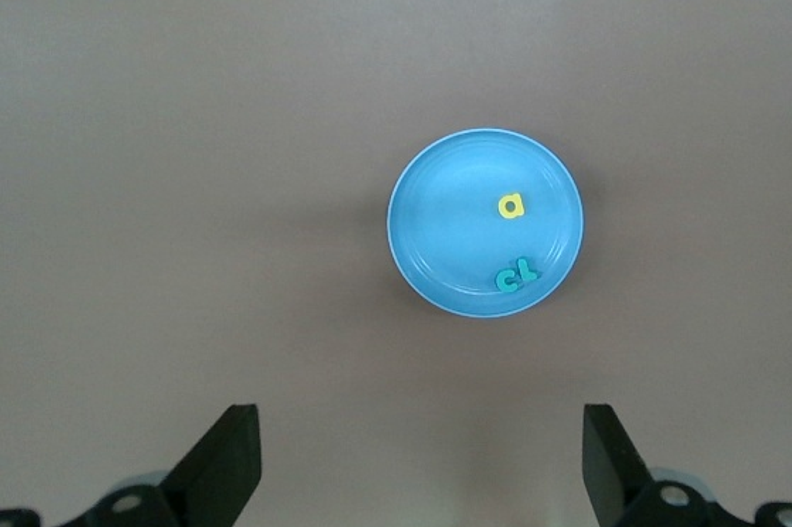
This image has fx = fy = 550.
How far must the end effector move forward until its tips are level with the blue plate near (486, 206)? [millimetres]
411
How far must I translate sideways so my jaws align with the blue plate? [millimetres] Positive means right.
+39
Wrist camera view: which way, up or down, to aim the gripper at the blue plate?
up
